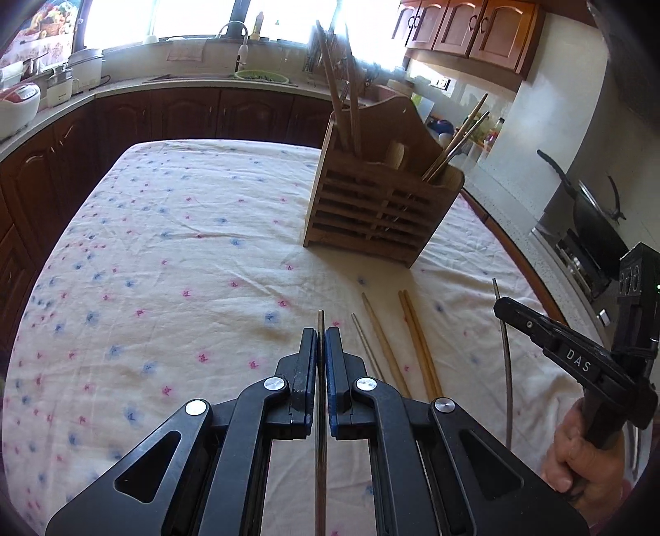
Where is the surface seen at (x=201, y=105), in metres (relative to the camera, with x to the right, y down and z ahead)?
(-0.545, -0.779, 0.924)

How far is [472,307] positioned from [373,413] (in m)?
0.295

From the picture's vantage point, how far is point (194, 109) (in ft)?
3.048

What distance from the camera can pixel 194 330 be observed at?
184mm

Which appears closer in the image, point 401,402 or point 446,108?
point 401,402

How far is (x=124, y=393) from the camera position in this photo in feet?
0.424

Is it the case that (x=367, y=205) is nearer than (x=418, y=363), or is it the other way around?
(x=418, y=363)

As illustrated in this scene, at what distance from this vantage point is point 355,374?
82 millimetres

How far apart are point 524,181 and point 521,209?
0.162 metres

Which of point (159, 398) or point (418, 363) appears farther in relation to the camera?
point (418, 363)

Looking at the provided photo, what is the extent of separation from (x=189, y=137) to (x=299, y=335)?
1.253m

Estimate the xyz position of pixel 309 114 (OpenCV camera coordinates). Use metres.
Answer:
(-0.038, -0.772, 1.091)

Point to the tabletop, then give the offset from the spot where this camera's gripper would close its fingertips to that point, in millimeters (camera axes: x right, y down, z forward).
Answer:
(173, 264), offset (-140, -41, 90)

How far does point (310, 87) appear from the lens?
114.7cm

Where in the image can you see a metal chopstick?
[319, 432]

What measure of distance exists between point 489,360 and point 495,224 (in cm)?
41.2

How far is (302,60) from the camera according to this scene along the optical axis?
4.038 ft

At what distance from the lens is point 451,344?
0.241 m

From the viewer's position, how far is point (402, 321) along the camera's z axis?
0.247 m
